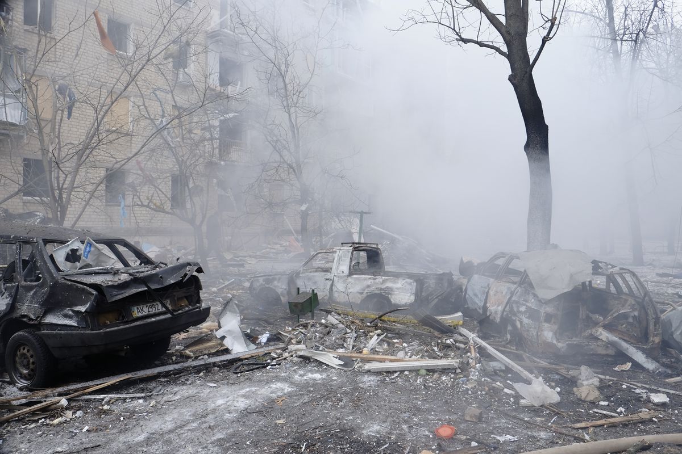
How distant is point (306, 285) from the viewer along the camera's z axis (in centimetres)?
775

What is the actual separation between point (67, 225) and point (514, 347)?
1420 cm

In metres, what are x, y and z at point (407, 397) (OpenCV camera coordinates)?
(0.60, 1.55, 4.09)

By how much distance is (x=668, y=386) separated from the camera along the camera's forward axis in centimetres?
446

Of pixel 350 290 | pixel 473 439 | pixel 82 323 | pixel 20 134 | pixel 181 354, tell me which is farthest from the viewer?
pixel 20 134

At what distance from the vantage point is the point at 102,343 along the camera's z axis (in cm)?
389

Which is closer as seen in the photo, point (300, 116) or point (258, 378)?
point (258, 378)

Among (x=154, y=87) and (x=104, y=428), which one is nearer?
(x=104, y=428)

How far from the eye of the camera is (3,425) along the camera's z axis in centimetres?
345

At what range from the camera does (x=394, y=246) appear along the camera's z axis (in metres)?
15.4

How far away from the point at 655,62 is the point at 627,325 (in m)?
10.2

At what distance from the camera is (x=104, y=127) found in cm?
924

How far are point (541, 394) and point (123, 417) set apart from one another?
11.6 ft

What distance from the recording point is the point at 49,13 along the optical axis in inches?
532

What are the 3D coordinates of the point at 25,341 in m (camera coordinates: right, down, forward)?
(-2.88, 1.05, 4.10)

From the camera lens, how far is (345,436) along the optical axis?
10.8 ft

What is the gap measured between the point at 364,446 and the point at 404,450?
0.90 feet

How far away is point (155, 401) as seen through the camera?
12.8 feet

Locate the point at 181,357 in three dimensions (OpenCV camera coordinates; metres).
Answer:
(-1.87, 1.53, 5.26)

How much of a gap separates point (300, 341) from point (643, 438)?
3.61 metres

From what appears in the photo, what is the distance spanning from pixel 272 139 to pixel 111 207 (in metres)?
6.58

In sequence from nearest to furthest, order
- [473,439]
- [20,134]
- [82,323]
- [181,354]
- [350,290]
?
[473,439] → [82,323] → [181,354] → [350,290] → [20,134]

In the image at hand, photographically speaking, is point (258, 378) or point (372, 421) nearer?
point (372, 421)
